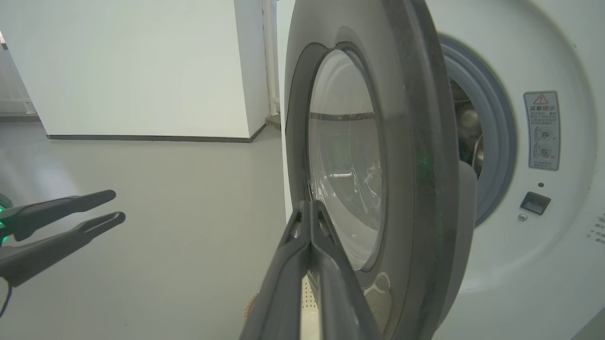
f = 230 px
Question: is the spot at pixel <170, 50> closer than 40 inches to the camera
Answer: no

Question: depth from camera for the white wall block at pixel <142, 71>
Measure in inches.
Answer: around 59.8 inches

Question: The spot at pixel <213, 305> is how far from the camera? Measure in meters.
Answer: around 0.588 meters

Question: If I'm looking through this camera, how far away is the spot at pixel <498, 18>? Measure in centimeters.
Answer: around 20.7 centimeters

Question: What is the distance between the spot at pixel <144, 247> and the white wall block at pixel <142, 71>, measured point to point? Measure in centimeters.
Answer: around 129.2 centimeters

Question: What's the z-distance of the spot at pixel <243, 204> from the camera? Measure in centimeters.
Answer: around 99.0 centimeters

